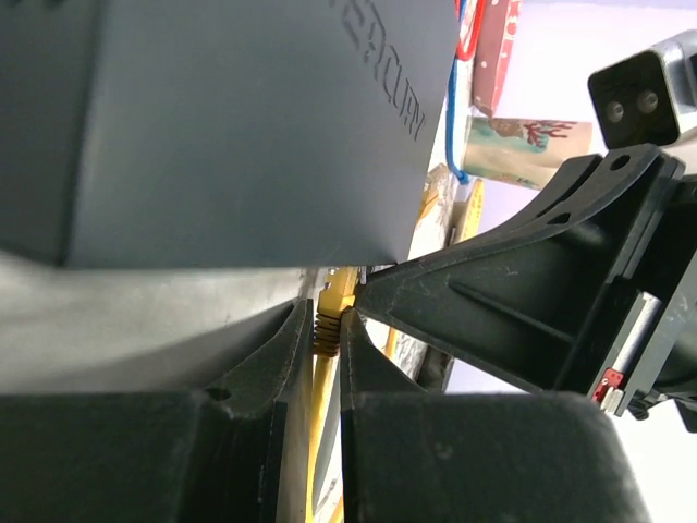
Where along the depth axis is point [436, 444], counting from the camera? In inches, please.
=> 1.4 in
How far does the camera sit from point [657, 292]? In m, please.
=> 0.151 m
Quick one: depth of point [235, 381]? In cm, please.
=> 8.5 cm
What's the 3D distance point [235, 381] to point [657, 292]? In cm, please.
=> 14.9 cm
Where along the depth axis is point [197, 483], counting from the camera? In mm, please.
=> 33 mm
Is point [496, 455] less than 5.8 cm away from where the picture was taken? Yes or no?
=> yes
